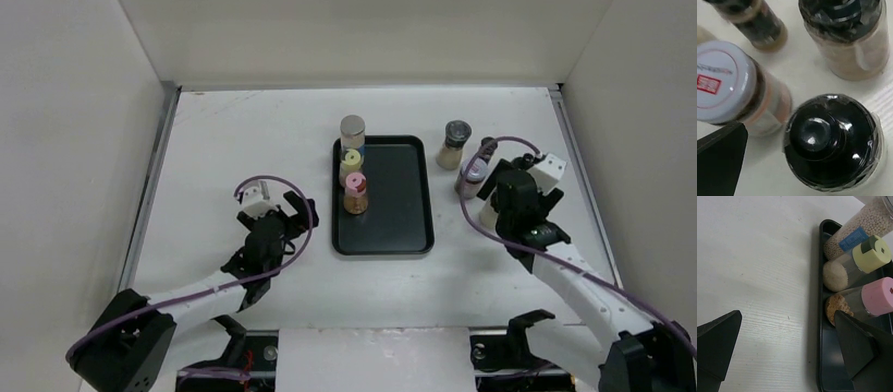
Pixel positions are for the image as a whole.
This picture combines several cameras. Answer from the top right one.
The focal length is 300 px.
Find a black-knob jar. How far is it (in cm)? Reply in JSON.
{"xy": [833, 140], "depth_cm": 14.6}
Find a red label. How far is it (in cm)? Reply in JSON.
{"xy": [716, 84], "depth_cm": 20.9}
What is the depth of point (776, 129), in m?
0.285
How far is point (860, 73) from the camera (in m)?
0.272
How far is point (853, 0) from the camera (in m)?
0.187
